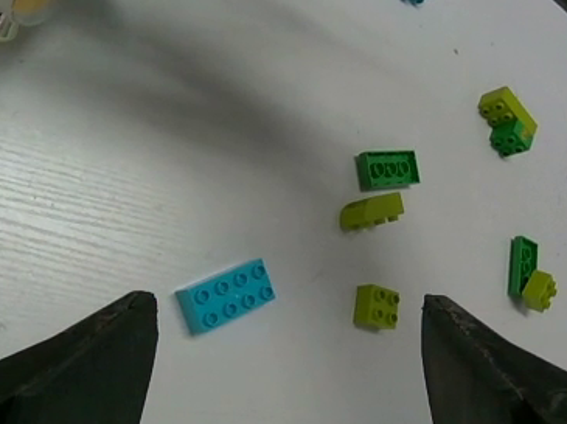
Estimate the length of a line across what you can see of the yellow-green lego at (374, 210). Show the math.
True size: about 5.3 cm
Edges: (340, 219), (401, 204)
Apparent size = sqrt((401 - 340)^2 + (219 - 204)^2) = 63 px
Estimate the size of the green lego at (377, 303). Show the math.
True size: about 3.3 cm
Edges: (374, 328), (379, 288)
Apparent size = sqrt((379 - 374)^2 + (328 - 288)^2) = 40 px
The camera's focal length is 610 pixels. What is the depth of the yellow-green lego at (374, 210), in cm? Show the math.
Depth = focal length * true size / apparent size = 610 * 5.3 / 63 = 51.3 cm
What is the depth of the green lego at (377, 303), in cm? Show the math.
Depth = focal length * true size / apparent size = 610 * 3.3 / 40 = 50.3 cm
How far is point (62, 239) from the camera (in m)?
0.375
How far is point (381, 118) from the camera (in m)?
0.565
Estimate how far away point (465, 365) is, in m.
0.104
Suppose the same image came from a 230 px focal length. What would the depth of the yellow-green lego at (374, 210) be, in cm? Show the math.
Depth = focal length * true size / apparent size = 230 * 5.3 / 63 = 19.3 cm
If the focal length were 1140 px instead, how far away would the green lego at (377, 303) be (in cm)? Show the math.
Depth = focal length * true size / apparent size = 1140 * 3.3 / 40 = 94.0 cm
